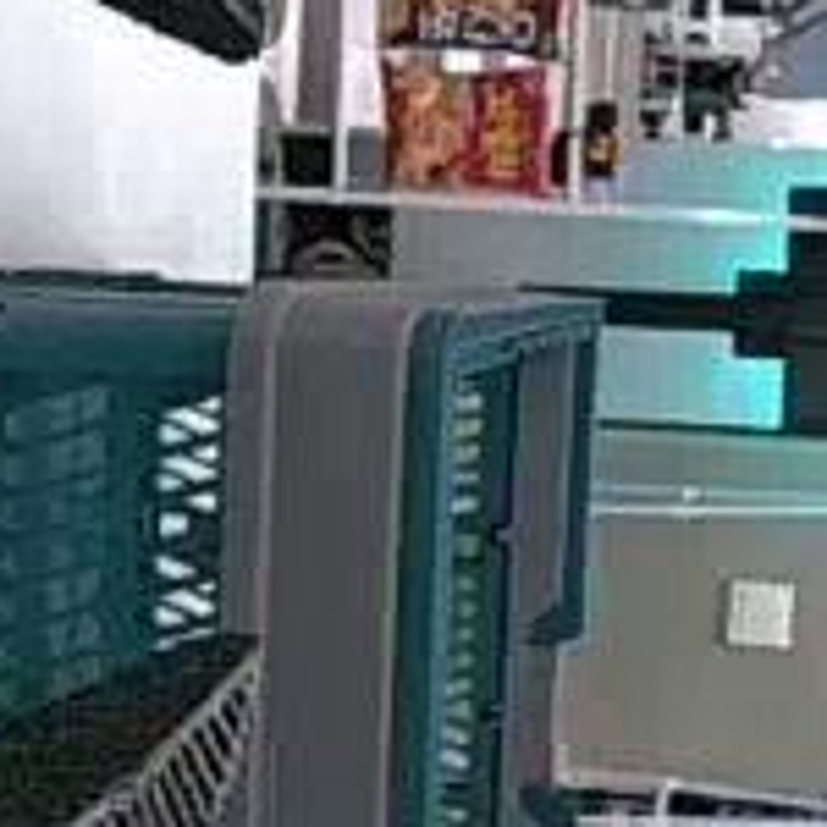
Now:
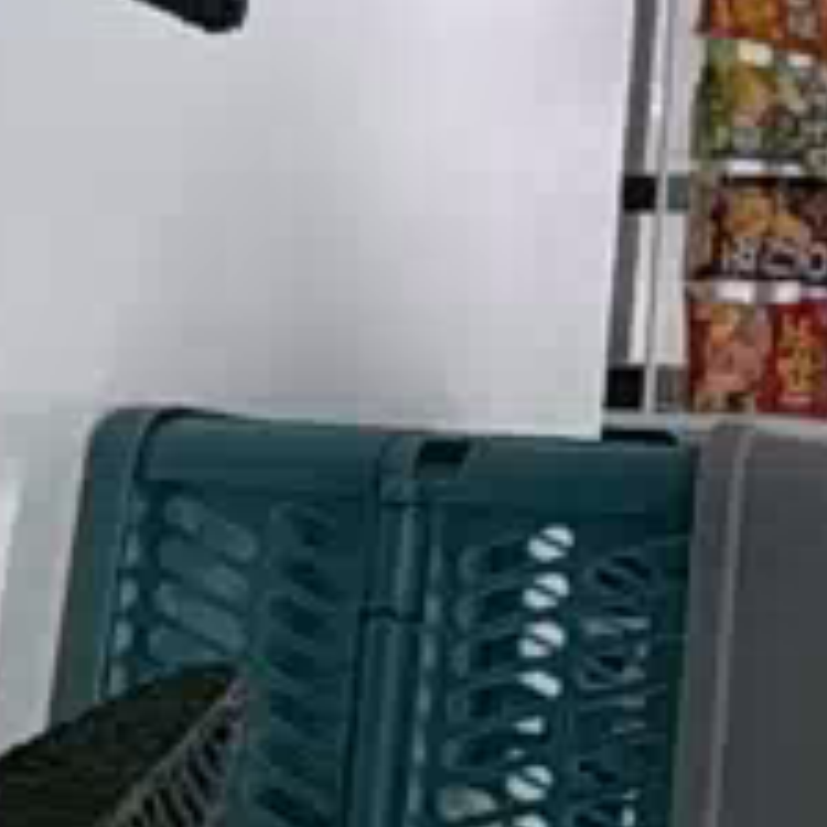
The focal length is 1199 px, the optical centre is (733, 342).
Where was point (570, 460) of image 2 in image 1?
[104, 322]
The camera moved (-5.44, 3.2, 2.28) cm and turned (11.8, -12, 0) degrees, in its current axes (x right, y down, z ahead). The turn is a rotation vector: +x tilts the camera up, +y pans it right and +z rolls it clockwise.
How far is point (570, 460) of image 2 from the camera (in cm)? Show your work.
Same point in image 1: (104, 322)
Lens distortion: small
Without the rotation = (104, 322) rotated by (-11.8, 12, 0) degrees = (389, 564)
Shift in x = 389 − 570 = -181 px
Pixels from centre = 389 − 733 = -344 px
Depth = (focal length × move right − pixels from centre × move ahead) ÷ shift = (1199 × (-5.44) − (-344) × 2.28) ÷ (-181) = (-6522.56 − (-784.32)) ÷ (-181) = -5738.24 ÷ (-181) = 31.7 cm
